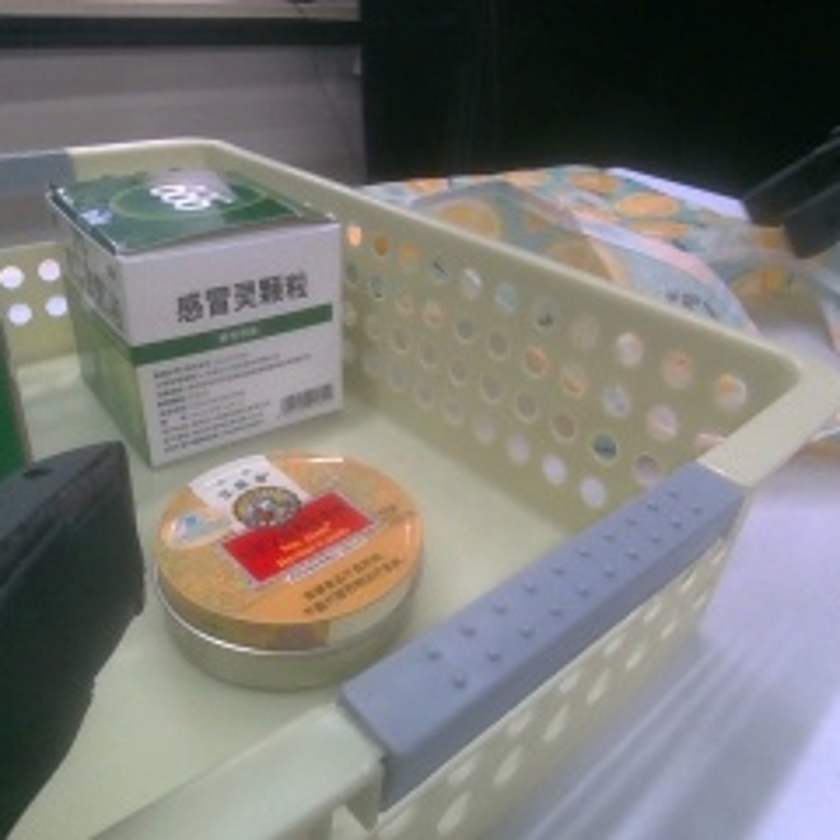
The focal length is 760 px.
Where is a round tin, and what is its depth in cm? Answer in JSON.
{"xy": [288, 533], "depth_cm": 20.0}
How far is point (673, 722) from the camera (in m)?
0.188
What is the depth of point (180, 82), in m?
1.528
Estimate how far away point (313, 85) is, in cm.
172.8
